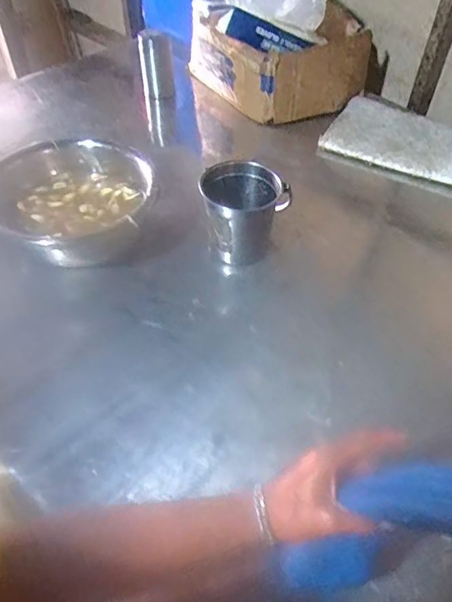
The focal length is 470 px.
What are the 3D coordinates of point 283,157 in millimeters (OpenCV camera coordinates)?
(141, -348, 1169)

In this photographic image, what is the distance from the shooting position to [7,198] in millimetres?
888

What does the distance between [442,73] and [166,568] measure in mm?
1288

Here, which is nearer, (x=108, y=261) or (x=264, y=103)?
(x=108, y=261)

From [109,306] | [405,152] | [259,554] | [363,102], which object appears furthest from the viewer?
[363,102]

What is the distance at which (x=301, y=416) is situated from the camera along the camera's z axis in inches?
25.00

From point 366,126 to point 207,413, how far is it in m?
0.816

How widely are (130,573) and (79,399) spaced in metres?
0.335

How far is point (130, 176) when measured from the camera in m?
0.930

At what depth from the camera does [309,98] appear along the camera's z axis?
1.151 metres

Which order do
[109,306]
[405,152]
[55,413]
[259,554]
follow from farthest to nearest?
[405,152] > [109,306] > [55,413] > [259,554]

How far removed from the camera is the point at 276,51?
41.76 inches

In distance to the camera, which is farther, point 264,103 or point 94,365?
point 264,103

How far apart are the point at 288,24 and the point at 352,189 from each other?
46.2 cm

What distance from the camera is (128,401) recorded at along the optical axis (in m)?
0.666

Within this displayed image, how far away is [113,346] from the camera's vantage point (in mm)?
743

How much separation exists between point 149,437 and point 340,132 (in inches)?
32.63

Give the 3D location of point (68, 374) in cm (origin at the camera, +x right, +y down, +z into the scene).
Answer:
(-23.4, 11.0, 71.6)

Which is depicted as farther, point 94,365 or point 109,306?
point 109,306

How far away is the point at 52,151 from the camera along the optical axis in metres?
0.890

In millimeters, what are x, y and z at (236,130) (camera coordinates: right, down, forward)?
(27, -423, 1204)

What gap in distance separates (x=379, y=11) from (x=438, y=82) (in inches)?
9.35

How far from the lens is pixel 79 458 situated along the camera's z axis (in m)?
0.614
